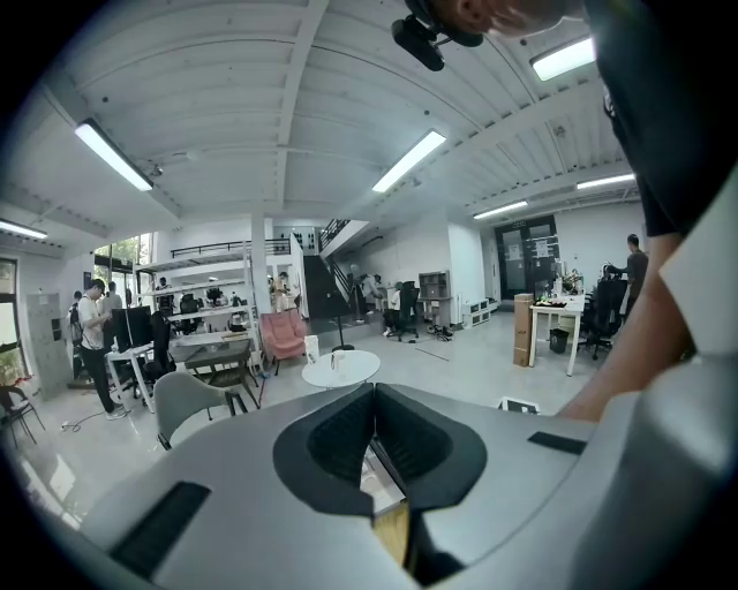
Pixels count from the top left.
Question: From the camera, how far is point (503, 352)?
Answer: 7.3 ft.

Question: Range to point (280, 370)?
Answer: 7.9 ft.

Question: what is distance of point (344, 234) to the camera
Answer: 16.0 ft.

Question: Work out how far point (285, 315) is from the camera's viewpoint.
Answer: 9.4 ft.

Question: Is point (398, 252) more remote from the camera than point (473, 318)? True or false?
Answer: True.

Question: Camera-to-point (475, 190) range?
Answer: 9.7 ft.

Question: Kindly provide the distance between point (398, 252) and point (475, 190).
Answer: 8.3 ft.

